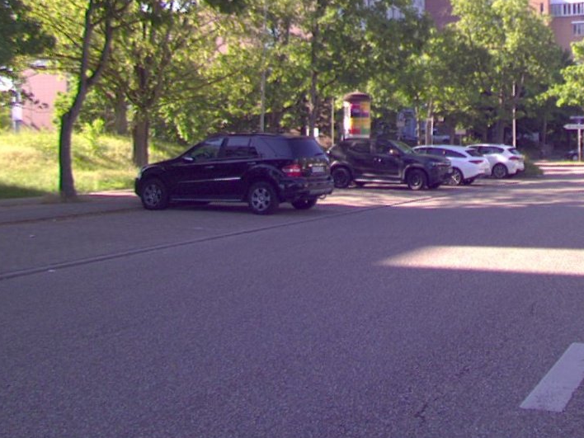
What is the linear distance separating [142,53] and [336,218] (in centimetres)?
1137

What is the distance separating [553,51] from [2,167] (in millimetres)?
24328

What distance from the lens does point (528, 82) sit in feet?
130

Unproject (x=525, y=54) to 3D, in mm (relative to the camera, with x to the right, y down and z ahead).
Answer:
(10245, -7011, 34769)

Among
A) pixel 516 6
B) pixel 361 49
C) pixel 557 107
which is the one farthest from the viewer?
pixel 557 107

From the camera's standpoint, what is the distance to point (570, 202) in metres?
21.1

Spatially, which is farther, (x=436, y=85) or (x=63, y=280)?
(x=436, y=85)

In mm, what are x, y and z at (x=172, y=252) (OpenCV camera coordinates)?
(-1740, 461, 13319)

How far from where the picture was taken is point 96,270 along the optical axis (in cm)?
1164

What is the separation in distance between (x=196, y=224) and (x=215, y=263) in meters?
5.71

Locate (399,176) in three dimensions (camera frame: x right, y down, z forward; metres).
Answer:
(3.46, -1.30, 26.38)

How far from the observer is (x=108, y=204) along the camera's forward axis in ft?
73.4

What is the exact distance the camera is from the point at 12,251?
13.5 metres

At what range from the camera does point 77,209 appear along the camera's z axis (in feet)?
67.0

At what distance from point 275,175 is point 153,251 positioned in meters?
5.16

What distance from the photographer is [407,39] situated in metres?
30.0

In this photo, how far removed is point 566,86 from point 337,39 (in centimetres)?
3353

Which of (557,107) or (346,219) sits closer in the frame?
(346,219)

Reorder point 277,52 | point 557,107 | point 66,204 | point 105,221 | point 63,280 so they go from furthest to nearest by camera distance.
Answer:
point 557,107
point 277,52
point 66,204
point 105,221
point 63,280

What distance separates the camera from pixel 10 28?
20.0 meters

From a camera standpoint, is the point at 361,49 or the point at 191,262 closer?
the point at 191,262

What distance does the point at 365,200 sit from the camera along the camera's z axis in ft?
77.4

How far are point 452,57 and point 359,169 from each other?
11.8 meters
